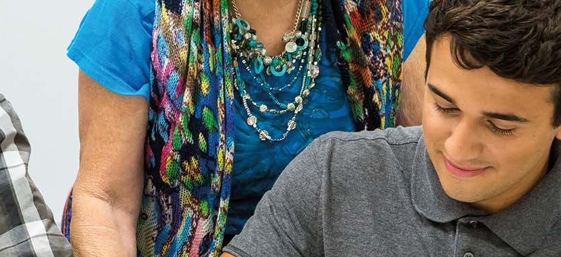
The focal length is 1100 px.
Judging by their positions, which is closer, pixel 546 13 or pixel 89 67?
pixel 546 13

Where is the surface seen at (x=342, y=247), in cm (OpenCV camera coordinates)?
(9, 17, 163)

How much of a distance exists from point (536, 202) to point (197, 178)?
54 cm

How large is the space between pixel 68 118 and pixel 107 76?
174cm

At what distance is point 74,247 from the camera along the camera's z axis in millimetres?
1758

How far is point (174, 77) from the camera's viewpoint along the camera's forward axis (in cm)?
178

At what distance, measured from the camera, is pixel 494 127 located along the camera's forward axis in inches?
59.3

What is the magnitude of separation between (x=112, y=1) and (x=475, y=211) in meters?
0.68

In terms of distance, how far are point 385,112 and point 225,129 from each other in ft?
0.94

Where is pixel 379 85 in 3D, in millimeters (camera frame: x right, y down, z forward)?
(167, -73, 1890)

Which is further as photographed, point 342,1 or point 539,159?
point 342,1

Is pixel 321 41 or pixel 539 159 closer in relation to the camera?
pixel 539 159

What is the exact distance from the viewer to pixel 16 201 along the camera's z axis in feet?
5.38

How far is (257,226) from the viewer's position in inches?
65.4

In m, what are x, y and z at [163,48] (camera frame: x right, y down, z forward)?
(-0.19, -0.13, 1.79)

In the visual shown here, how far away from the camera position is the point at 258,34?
1.88m

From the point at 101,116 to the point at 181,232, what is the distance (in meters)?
0.23

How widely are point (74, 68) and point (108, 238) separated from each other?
6.03 feet

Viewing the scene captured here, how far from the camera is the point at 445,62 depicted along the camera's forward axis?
4.99 ft

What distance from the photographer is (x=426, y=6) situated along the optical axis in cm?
204

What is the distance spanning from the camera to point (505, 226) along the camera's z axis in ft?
5.13
